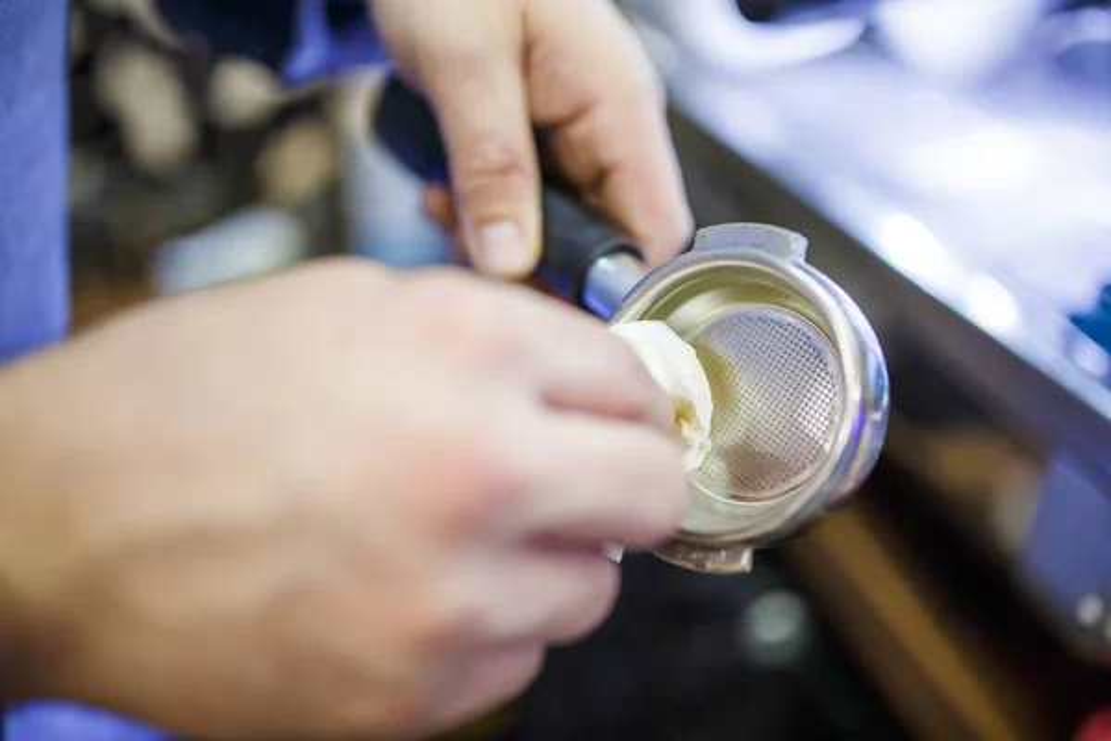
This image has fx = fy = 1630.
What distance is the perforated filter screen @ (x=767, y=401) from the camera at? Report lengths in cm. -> 38.8 cm
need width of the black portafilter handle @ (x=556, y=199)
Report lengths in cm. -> 3.0 cm
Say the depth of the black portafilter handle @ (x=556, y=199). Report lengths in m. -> 0.478 m
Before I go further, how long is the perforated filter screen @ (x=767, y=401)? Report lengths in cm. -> 4.6 cm
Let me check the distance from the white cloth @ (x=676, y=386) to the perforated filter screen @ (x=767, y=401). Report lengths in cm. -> 3.2 cm
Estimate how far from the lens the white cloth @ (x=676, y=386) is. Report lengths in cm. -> 36.7 cm
